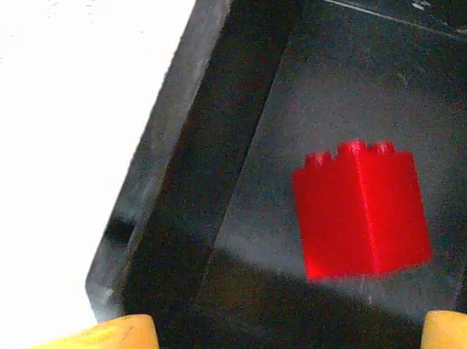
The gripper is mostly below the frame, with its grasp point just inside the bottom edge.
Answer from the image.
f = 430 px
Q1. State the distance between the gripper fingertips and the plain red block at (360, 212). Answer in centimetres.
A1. 5.4 centimetres

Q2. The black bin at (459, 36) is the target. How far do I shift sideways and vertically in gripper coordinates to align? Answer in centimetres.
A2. right: 7.3 centimetres, then up: 4.8 centimetres

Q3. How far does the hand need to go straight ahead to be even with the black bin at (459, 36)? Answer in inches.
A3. 4.5 inches

